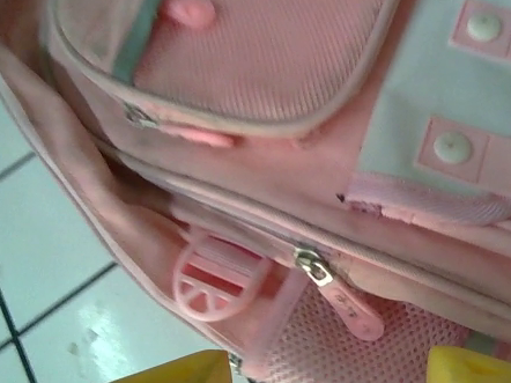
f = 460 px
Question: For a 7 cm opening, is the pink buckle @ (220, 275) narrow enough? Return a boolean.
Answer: True

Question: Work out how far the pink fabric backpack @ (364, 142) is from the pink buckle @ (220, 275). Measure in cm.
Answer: 7.6

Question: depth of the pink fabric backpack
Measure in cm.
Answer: 17.6

